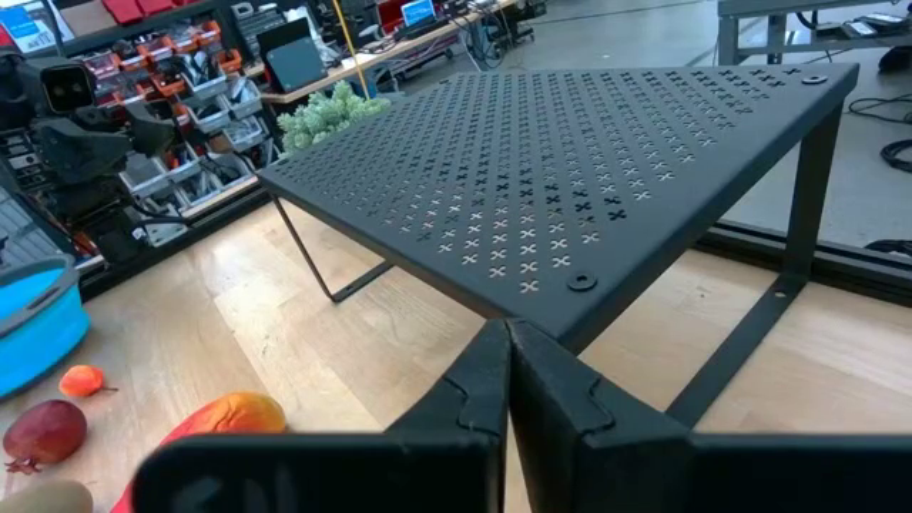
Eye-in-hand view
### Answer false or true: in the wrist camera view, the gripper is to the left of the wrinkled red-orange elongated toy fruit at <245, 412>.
False.

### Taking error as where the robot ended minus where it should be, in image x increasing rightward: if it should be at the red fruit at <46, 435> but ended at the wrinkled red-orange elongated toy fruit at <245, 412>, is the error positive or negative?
Positive.

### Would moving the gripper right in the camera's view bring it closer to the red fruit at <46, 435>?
No.

